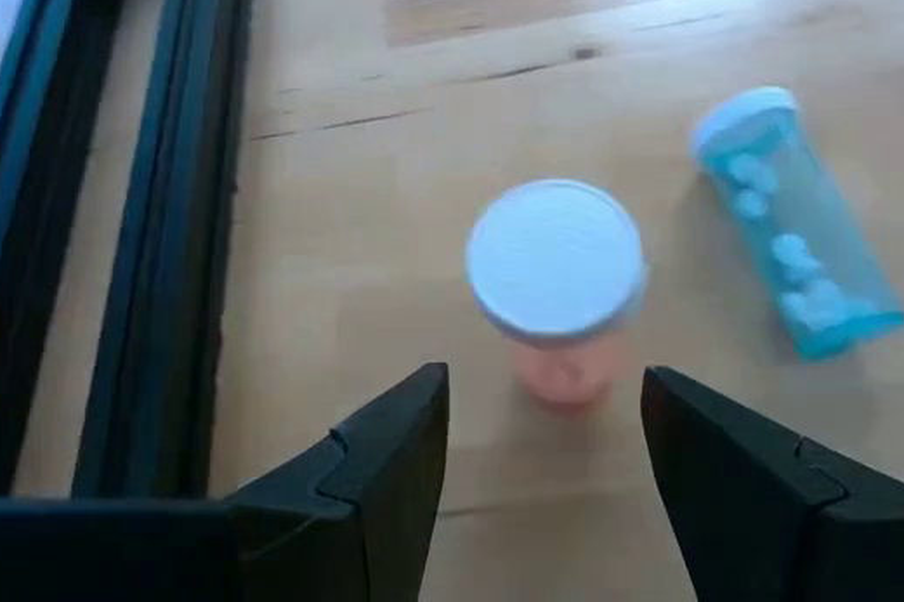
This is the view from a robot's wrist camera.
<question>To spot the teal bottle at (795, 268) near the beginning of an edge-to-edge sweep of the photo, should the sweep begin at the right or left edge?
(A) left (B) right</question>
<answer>(B)</answer>
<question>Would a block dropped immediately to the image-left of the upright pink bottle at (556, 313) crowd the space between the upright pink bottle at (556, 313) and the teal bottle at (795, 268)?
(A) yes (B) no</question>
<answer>(B)</answer>
